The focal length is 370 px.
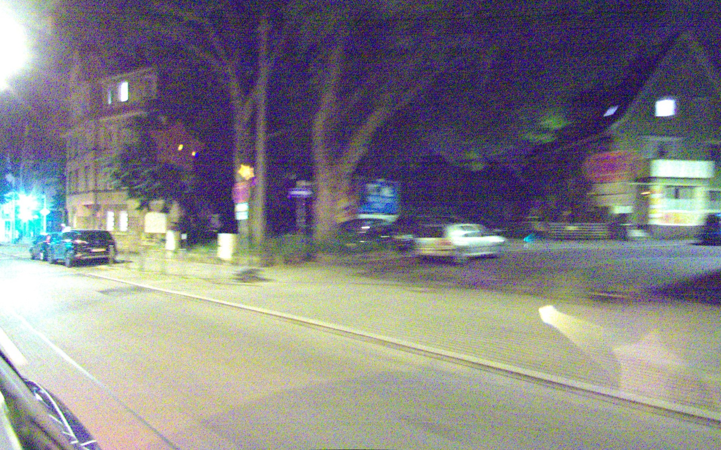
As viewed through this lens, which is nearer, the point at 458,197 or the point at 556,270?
the point at 556,270

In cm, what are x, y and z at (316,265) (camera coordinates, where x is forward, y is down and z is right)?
(1347, 145, -139)

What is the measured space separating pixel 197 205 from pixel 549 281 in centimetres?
1777

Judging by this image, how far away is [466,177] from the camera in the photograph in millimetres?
34205

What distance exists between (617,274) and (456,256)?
4463 mm

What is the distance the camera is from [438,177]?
42988 mm

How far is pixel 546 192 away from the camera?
3180 centimetres

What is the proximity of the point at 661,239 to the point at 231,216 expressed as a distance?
26.4 meters

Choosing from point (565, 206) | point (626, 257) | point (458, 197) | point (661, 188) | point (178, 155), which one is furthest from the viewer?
point (458, 197)

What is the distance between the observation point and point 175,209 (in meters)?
25.1

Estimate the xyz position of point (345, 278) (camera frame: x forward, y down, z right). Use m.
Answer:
(10.79, 1.55, -0.28)

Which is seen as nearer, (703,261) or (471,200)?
(703,261)

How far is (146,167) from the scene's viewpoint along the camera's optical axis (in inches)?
815

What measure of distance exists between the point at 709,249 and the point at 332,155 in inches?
643

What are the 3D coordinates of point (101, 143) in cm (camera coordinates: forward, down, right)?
(2882, -603, -1949)

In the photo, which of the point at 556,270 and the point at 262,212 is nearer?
the point at 556,270

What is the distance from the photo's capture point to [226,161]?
67.6 feet

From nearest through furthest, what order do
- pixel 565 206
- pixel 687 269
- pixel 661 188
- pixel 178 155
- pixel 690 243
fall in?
pixel 687 269, pixel 178 155, pixel 690 243, pixel 661 188, pixel 565 206

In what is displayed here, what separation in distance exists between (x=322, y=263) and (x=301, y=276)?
2121mm

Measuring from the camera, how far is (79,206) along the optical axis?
31.7 metres

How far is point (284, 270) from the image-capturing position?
1312 centimetres

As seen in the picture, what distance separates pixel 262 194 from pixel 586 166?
23.5 meters

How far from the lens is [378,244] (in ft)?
48.9
